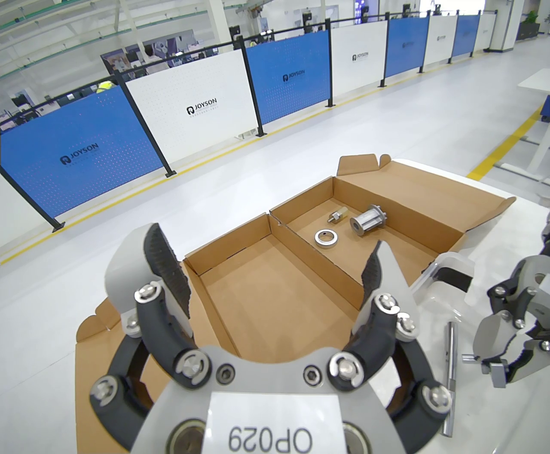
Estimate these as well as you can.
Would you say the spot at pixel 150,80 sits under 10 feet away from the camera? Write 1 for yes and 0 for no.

1

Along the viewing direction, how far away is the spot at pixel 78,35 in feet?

9.0

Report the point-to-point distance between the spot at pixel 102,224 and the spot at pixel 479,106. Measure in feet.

15.9

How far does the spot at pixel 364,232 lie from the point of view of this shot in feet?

1.5

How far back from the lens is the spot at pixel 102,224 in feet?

6.8

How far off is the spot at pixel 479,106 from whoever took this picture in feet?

8.1

